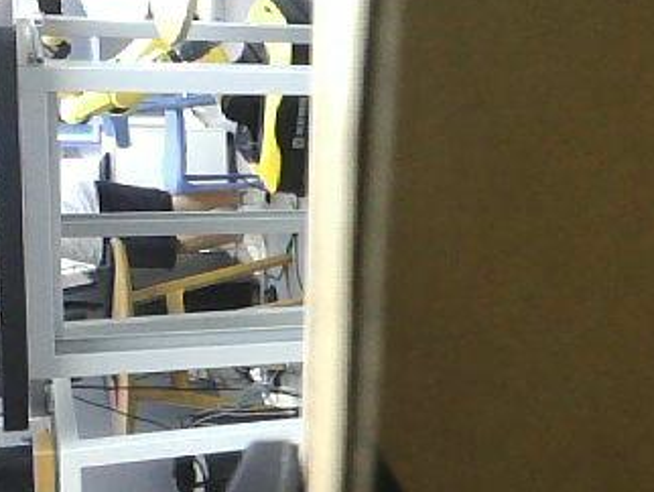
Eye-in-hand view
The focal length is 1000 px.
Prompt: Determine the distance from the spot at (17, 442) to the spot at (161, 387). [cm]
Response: approximately 134.2 cm

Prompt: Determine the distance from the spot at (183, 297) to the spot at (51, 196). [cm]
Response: approximately 184.0 cm

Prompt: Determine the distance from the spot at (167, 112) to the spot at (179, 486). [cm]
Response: approximately 219.0 cm

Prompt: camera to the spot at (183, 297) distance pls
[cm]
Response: approximately 368.1 cm

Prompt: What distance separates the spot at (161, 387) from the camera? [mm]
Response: approximately 3521 mm

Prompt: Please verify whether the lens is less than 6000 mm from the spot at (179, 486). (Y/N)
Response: Y

